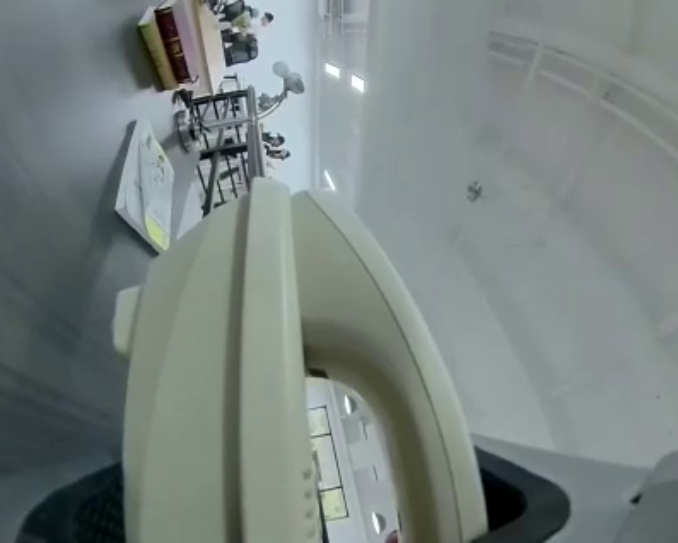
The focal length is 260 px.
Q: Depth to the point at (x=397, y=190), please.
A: ~356.5 centimeters
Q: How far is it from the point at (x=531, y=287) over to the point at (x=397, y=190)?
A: ~207.8 centimeters
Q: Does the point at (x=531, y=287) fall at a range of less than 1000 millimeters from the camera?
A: no
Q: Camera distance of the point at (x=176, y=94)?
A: ~69.7 centimeters
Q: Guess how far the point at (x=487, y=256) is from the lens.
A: ~315.6 centimeters
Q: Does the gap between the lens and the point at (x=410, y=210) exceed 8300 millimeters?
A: no
